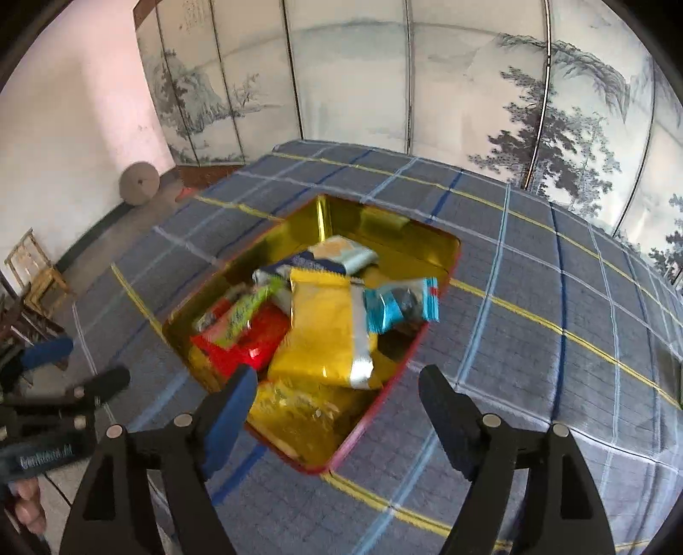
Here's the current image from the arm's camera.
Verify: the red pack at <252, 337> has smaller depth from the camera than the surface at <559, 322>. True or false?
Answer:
True.
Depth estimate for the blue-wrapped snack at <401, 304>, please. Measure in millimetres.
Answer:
179 mm.
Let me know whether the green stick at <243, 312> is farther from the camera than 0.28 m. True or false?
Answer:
False.
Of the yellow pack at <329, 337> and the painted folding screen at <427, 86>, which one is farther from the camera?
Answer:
The painted folding screen.
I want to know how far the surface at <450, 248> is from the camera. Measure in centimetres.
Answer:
24.1 cm.
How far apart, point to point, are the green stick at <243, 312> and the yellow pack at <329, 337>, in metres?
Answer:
0.070 m.
